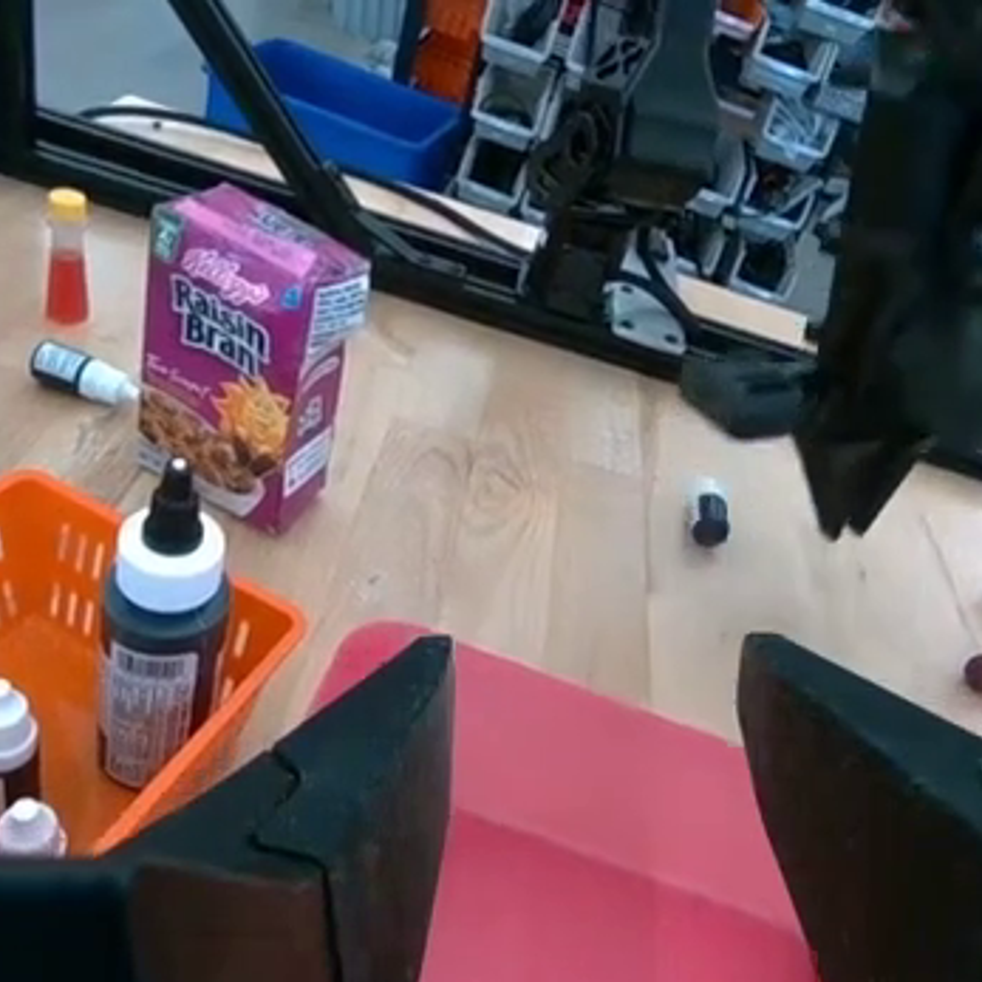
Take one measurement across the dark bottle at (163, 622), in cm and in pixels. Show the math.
True size ≈ 3.2 cm
Endpoints: (103, 622), (227, 622)
Size in the image = 227 - 103 = 124 px
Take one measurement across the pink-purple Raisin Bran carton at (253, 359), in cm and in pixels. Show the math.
True size ≈ 7.9 cm
Endpoints: (144, 333), (342, 381)
Size in the image = √((342 - 144)² + (381 - 333)²) = 204 px
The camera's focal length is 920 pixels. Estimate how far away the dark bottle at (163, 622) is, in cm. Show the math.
Depth = focal length × true size / size in the image = 920 × 3.2 / 124 = 23.7 cm
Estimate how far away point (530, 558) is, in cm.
43.2
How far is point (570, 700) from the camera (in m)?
0.285
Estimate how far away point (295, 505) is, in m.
0.393
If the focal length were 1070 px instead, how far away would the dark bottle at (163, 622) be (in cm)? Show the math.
Depth = focal length × true size / size in the image = 1070 × 3.2 / 124 = 27.6 cm
